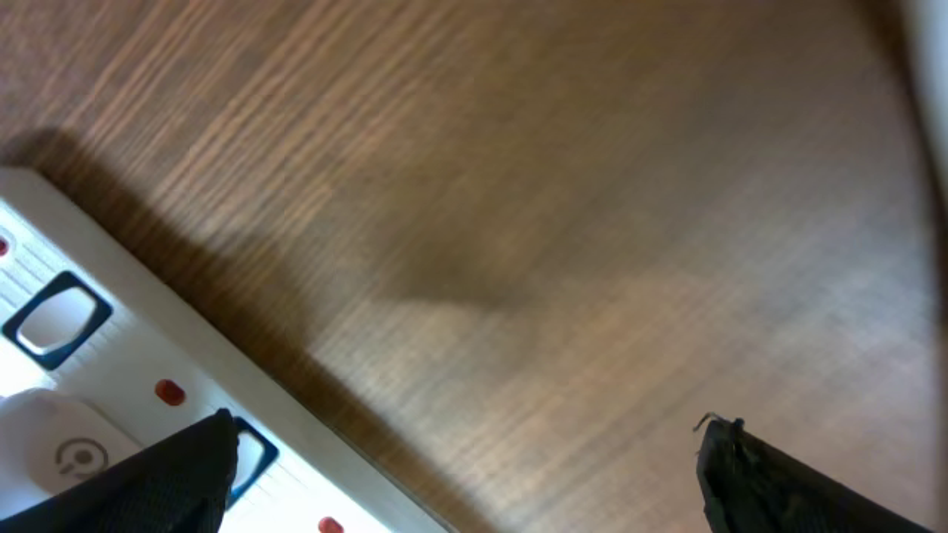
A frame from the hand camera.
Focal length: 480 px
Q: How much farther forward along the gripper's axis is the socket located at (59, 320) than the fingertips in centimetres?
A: 3
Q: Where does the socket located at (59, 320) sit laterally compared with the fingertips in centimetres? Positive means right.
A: -10
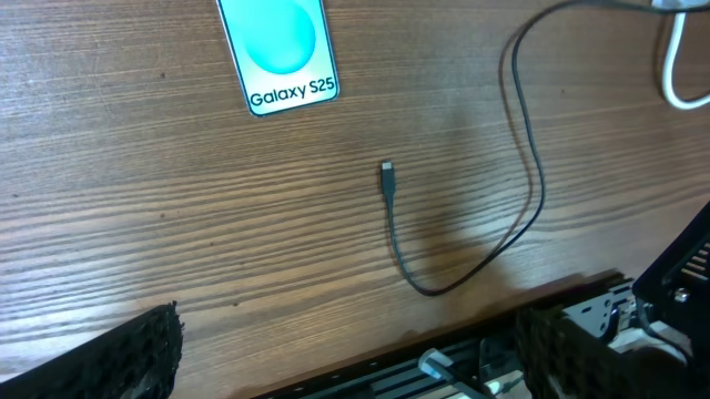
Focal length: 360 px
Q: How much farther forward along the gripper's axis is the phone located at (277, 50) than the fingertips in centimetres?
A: 21
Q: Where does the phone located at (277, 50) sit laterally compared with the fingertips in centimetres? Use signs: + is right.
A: -6
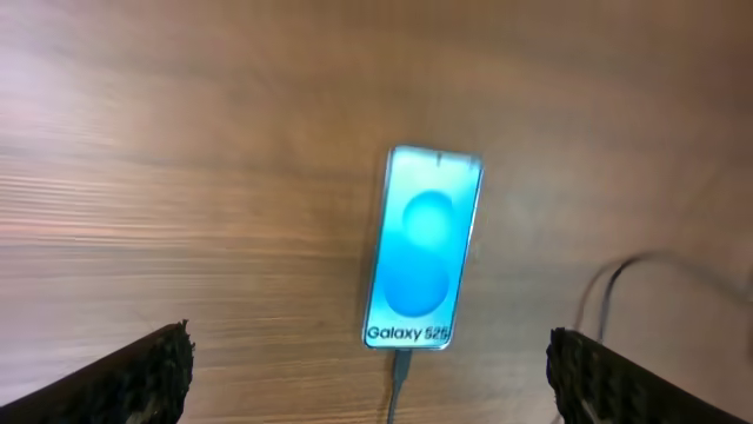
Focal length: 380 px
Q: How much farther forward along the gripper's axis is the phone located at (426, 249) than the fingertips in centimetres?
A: 17
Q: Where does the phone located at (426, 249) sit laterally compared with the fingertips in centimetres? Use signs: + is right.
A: 4
